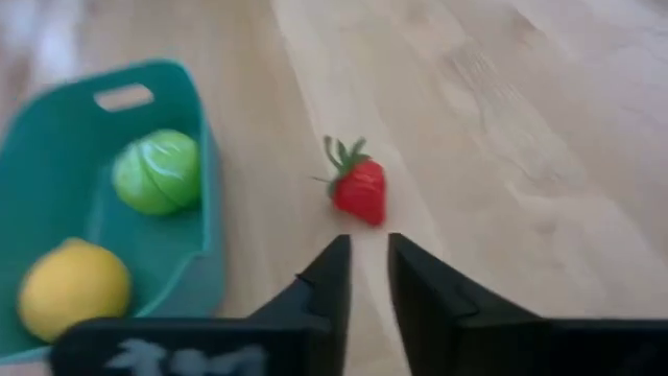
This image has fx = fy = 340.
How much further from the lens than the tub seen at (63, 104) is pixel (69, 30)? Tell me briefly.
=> My estimate is 14.7cm.
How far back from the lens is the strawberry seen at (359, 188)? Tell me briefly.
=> Estimated at 17.4cm.
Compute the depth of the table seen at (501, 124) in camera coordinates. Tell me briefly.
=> 21.6cm, roughly.
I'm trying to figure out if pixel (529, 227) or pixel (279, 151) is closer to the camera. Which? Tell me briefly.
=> Pixel (529, 227), it seems.
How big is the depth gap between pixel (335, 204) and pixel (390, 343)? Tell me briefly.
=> The gap is 2.6cm.
